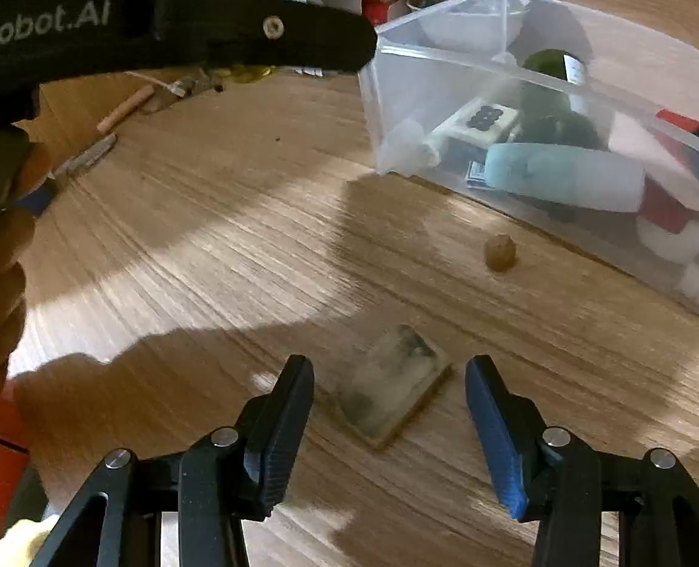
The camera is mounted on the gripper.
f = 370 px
The flat tan block: less than 19 centimetres from camera? (Use 'missing' if it's out of view.)
Answer:
Yep.
Would you say the surface at column 607, row 129 sits under 20 centimetres away from the camera?
Answer:
Yep.
